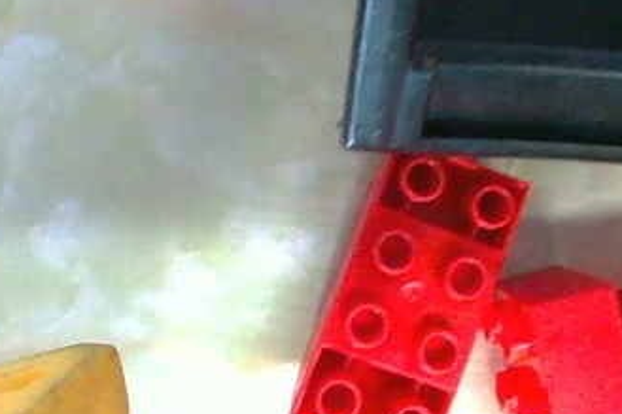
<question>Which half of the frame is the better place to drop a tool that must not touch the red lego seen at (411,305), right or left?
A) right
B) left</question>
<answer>B</answer>
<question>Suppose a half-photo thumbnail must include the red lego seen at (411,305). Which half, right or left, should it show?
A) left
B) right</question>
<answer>B</answer>
